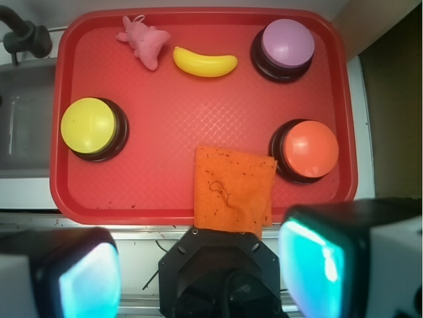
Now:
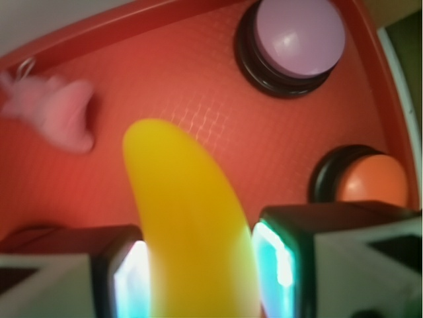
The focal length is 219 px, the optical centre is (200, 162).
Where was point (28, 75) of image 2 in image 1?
[140, 22]
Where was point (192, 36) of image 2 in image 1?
[231, 34]
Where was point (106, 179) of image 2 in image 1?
[156, 89]
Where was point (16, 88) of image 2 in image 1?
[131, 24]
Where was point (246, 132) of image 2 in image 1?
[243, 93]
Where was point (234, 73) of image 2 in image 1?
[247, 59]
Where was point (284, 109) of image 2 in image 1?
[270, 88]
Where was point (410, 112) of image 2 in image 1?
[366, 124]
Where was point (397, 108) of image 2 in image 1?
[347, 112]
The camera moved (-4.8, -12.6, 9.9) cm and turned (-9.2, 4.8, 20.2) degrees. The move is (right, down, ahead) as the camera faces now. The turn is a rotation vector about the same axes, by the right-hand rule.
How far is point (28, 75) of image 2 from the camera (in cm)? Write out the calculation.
Same point in image 1: (140, 22)
Lens distortion: too large to triangulate
Depth ~ 16.0 cm
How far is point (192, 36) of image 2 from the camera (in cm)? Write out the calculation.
Same point in image 1: (231, 34)
Lens distortion: small
Corrected for the turn = (231, 34) rotated by (9.2, -4.8, -20.2) degrees = (157, -18)
Parallax in y = -18 - 36 = -54 px
Pixels from centre = -18 - 162 = -180 px
Depth = (focal length * move down - pixels from centre * move ahead) / parallax = (219 * (-12.6) - (-180) * 9.9) / (-54) = (-2759.4 - (-1782)) / (-54) = -977.4 / (-54) = 18.1 cm
